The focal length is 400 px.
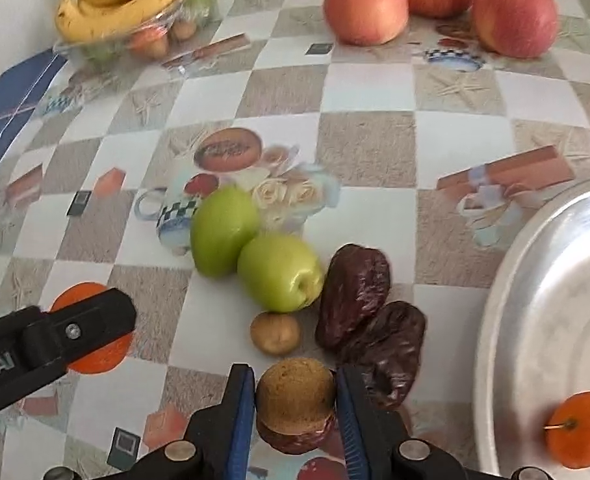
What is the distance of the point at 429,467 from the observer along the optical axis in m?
0.068

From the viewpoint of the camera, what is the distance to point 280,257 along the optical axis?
190 millimetres

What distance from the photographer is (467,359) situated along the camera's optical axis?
0.182m

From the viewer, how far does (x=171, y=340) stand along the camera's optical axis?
0.730ft

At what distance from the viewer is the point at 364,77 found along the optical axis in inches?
11.25

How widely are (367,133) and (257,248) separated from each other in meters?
0.119

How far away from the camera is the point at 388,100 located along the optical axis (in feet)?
0.879

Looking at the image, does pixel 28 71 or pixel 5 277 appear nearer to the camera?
pixel 5 277

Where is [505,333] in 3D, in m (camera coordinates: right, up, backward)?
(0.097, -0.041, -0.162)

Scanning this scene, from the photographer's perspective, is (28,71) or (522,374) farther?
(28,71)

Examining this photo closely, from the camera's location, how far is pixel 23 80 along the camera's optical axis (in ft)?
1.621

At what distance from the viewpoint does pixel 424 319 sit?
0.183m

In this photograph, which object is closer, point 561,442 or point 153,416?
point 561,442

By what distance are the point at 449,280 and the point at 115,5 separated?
0.446 m

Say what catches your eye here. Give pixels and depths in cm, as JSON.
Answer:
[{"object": "small brown fruit", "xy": [294, 396], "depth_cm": 11.7}, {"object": "dark date", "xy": [296, 438], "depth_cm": 12.7}]

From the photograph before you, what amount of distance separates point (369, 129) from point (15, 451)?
0.340 m

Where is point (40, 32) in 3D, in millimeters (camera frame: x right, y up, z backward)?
(-416, 354, -498)

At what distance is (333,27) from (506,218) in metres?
0.212
